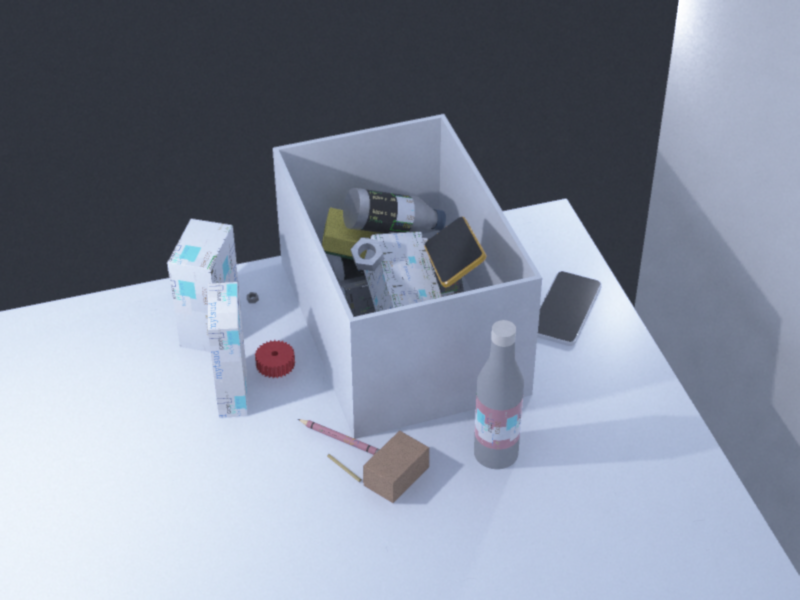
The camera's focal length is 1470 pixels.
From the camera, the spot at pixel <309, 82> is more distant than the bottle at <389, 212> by 7 ft.
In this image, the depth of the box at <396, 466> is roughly 6 ft.
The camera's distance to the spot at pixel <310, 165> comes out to 7 ft.
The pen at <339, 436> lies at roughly 6 ft from the camera.
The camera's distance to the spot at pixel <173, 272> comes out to 7 ft.
